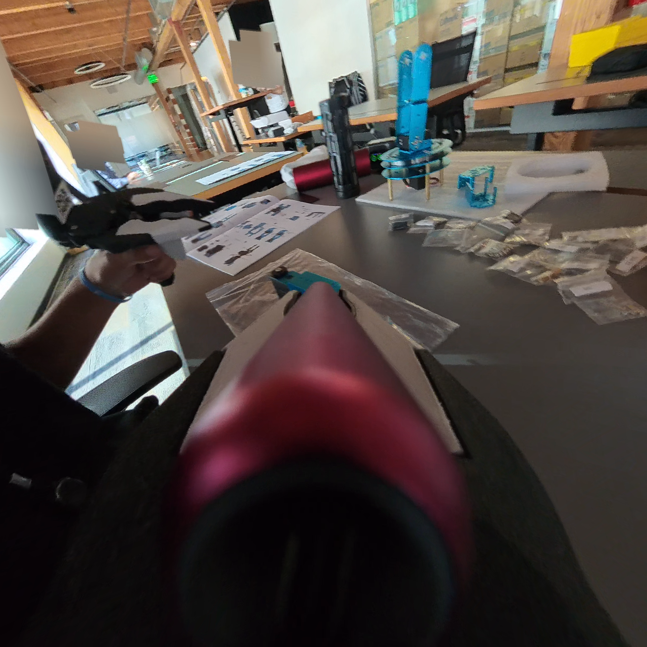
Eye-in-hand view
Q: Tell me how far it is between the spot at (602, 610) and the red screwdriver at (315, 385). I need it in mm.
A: Approximately 56 millimeters.
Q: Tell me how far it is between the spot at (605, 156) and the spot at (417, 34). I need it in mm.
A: Approximately 5122 millimeters.
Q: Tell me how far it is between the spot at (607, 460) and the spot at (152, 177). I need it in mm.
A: Approximately 2803 millimeters.
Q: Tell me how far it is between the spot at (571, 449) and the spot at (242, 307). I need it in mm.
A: Approximately 355 millimeters.
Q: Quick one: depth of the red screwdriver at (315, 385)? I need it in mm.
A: Approximately 52 millimeters.
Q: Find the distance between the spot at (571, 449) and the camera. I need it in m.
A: Approximately 0.167 meters.
